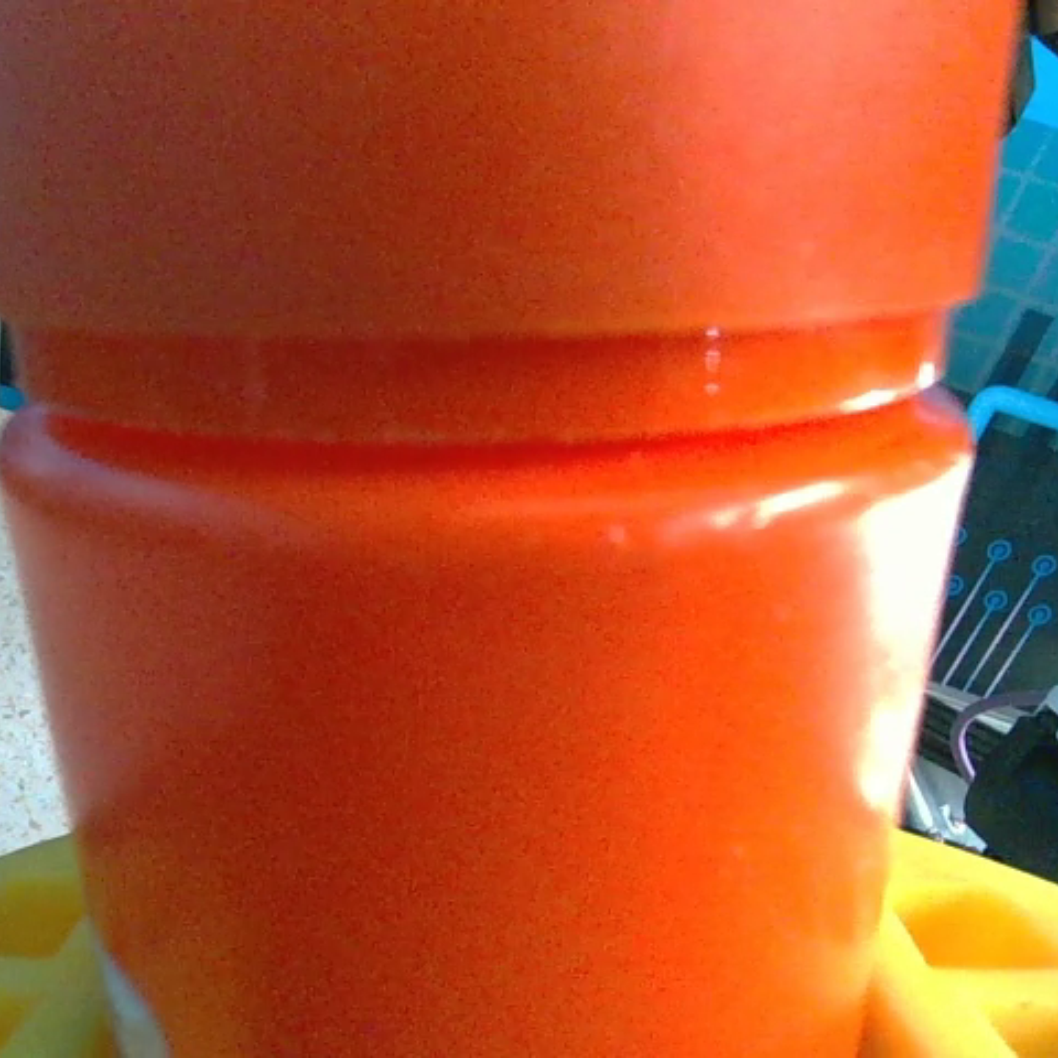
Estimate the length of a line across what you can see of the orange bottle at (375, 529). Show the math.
Actual size ≈ 5.6 cm
Edge pixels: (12, 529), (955, 529)
Size in the image = 955 - 12 = 943 px
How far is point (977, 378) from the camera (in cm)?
61.1
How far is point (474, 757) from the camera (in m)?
0.043
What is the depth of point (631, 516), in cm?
4.1
